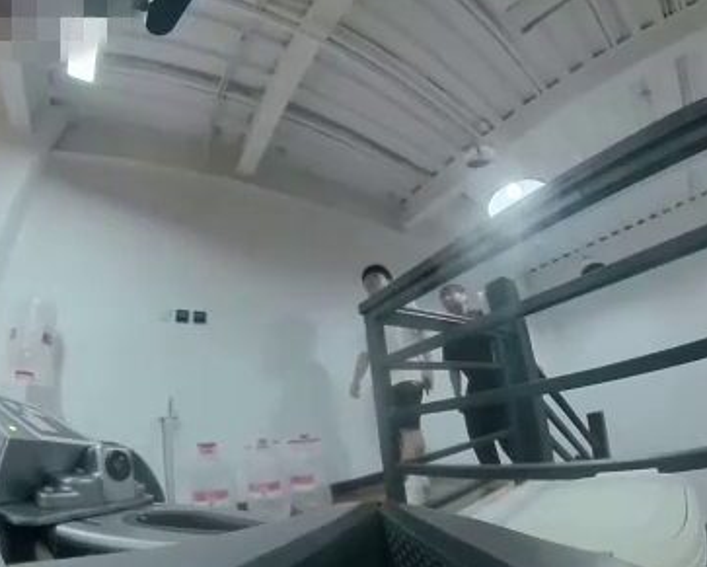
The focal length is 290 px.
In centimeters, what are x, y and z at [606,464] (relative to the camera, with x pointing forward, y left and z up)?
(37.2, -48.4, -32.2)

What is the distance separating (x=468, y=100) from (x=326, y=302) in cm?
237.5

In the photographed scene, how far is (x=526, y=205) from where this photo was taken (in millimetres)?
632

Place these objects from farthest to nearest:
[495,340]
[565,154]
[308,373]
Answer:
1. [565,154]
2. [308,373]
3. [495,340]

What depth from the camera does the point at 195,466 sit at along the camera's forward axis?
5.057ft

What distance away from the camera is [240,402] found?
198.3 cm

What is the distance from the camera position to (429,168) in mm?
3405

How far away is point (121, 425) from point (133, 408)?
0.140m

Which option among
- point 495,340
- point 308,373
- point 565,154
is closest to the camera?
point 495,340

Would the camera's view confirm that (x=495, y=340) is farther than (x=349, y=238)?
No

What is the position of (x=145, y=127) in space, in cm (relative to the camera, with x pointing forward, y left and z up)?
(247.3, 195.0, 154.2)

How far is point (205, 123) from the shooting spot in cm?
259.9

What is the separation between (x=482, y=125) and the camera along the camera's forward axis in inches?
112.49

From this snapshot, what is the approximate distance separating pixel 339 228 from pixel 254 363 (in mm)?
1738

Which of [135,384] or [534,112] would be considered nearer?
[135,384]

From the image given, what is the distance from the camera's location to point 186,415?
1.762m

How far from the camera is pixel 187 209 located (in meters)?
2.489

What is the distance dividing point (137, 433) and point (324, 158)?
3.016m

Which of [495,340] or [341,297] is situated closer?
[495,340]

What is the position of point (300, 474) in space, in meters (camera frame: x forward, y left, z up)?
(1.784, 0.400, -1.315)

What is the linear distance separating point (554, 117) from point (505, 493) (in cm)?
317.9

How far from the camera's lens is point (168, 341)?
1954mm

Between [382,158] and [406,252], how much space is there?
1.137 m
